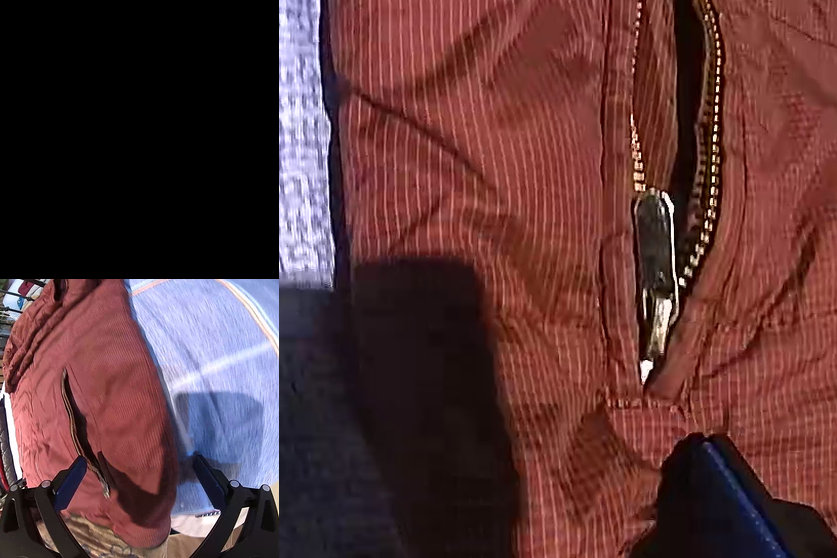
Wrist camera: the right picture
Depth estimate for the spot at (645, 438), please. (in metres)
~0.122 m
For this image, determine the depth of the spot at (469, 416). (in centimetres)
~10.4 cm
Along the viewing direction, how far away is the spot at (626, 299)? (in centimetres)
~12.2 cm
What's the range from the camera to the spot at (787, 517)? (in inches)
~3.7 in
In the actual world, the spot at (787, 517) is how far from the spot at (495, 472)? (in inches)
~2.0 in
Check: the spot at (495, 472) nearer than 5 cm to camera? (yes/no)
no
